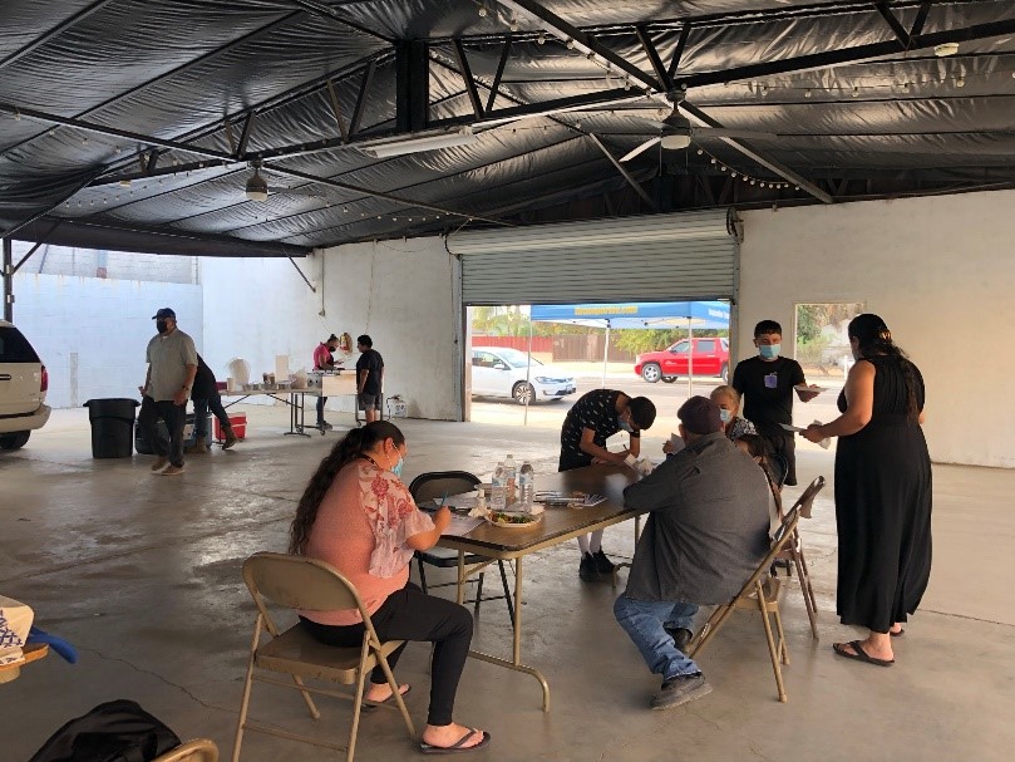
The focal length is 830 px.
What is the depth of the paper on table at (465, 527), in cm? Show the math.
Edge pixels: (442, 534), (483, 519)
True size ≈ 17.2 cm
Size in the image = √((483 − 442)² + (534 − 519)²) = 44 px
Depth = focal length × true size / size in the image = 830 × 17.2 / 44 = 324.5 cm
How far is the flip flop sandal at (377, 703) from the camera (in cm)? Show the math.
Edge pixels: (362, 701), (411, 686)
True size ≈ 18.9 cm
Size in the image = √((411 − 362)² + (701 − 686)²) = 51 px
Depth = focal length × true size / size in the image = 830 × 18.9 / 51 = 307.6 cm
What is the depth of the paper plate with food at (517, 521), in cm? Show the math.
Edge pixels: (486, 519), (541, 520)
True size ≈ 21.6 cm
Size in the image = √((541 − 486)² + (520 − 519)²) = 55 px
Depth = focal length × true size / size in the image = 830 × 21.6 / 55 = 326.0 cm
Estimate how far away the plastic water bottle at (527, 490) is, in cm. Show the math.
Edge pixels: (526, 461), (526, 512)
True size ≈ 22.1 cm
Size in the image = 512 − 461 = 51 px
Depth = focal length × true size / size in the image = 830 × 22.1 / 51 = 359.7 cm
